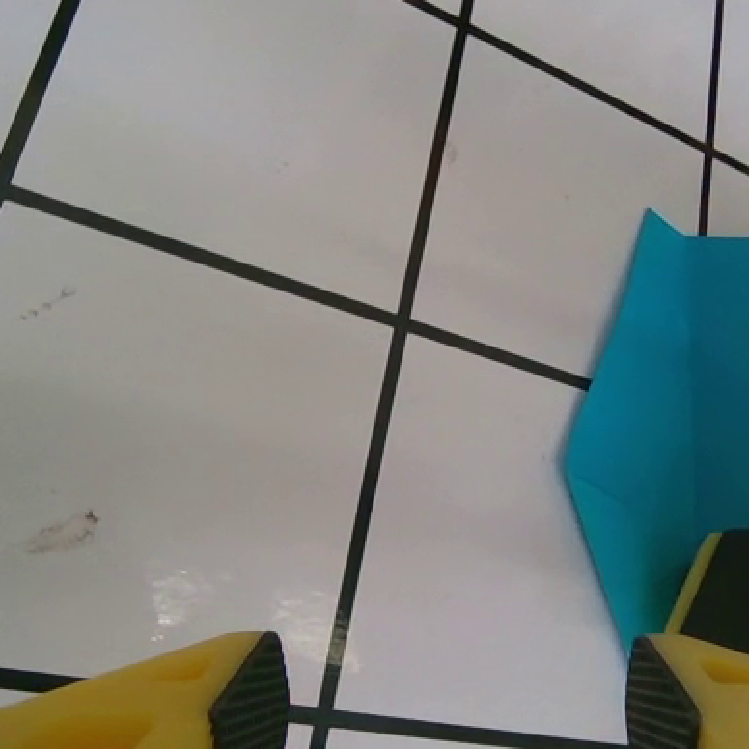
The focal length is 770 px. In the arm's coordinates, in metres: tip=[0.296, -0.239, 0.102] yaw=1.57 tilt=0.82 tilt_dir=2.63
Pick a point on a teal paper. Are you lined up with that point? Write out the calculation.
Teal paper: at (740, 371)
Going straight down, the gripper lands at: (265, 621)
Error right in the picture ~ 0.146 m
Error up in the picture ~ 0.073 m
Picture right, in the arm's axes = (cos(yaw), sin(yaw)) = (cos(1.57), sin(1.57)) = (0.001, 1.000)
Picture up, in the arm's axes = (-sin(yaw), cos(yaw)) = (-1.000, 0.001)
Move = error right * picture right + error up * picture up = 0.146 * (0.001, 1.000) + 0.073 * (-1.000, 0.001) = (-0.073, 0.146) m
Target = tip + move = (0.296, -0.239) + (-0.073, 0.146) = (0.223, -0.093) m
Distance to move = sqrt((-0.073)**2 + 0.146**2) = 0.163 m
Lined up (within 0.02 m)? 0.163 >= 0.02, so no
